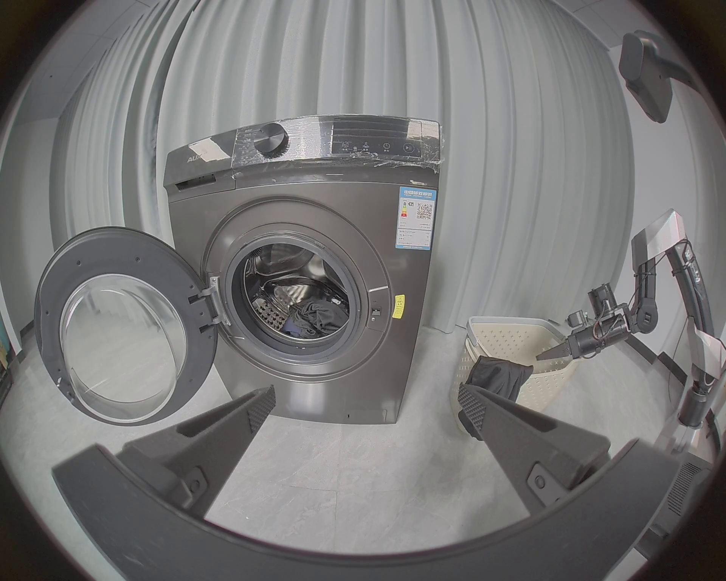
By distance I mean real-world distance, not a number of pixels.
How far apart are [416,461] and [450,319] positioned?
78.5cm

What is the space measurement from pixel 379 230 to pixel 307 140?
20.6 centimetres

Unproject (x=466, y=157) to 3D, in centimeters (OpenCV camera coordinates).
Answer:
(49.7, -63.1, 76.3)

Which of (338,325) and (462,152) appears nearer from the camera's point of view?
(338,325)

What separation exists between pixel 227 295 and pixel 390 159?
0.456m

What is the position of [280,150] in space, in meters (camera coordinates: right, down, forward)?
(-0.143, -0.243, 0.284)

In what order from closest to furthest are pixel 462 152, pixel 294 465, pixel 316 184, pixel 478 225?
pixel 316 184 < pixel 294 465 < pixel 462 152 < pixel 478 225

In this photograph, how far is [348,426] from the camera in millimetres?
605

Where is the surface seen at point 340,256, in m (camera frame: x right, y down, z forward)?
(-0.044, -0.065, 0.380)

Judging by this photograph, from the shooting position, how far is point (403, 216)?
337mm

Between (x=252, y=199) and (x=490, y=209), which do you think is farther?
(x=490, y=209)

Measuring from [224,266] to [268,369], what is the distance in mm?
308

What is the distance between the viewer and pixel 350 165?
298 millimetres

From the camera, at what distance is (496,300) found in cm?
107.7

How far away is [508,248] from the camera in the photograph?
0.960 meters

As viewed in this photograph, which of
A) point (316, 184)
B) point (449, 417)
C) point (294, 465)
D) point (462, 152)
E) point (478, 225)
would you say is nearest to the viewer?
point (316, 184)

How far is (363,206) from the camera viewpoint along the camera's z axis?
1.087 ft

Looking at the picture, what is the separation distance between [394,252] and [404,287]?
0.245 ft

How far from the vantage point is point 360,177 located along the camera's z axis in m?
0.309

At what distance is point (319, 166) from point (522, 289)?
1362mm

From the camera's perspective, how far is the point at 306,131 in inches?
10.90

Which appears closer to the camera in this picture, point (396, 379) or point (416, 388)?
point (396, 379)

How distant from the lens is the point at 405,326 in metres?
0.430
